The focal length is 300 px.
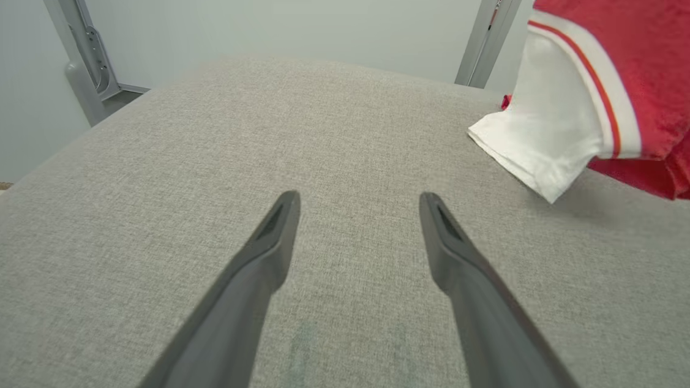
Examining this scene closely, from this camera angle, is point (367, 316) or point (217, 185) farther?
point (217, 185)

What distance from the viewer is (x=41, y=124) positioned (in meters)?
0.557

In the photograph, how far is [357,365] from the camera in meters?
0.145

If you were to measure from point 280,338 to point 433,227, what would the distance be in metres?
0.104

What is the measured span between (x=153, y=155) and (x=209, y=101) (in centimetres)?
9.3

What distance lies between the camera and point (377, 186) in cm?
22.4

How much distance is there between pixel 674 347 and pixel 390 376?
0.545 ft

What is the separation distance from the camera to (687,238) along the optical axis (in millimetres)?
213

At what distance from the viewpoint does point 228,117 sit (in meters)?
0.278

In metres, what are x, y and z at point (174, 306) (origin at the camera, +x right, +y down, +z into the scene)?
(-0.088, 0.058, 0.156)

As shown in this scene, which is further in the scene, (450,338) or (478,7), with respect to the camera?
(478,7)

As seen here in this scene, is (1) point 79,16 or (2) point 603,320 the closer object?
(2) point 603,320

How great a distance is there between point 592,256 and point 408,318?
5.46 inches

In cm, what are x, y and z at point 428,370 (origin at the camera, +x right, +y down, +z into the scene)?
(4.1, 8.6, 14.6)

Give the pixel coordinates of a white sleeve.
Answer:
(547, 140)

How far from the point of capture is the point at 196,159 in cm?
23.4

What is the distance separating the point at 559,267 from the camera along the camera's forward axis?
0.615ft

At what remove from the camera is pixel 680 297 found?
178 millimetres
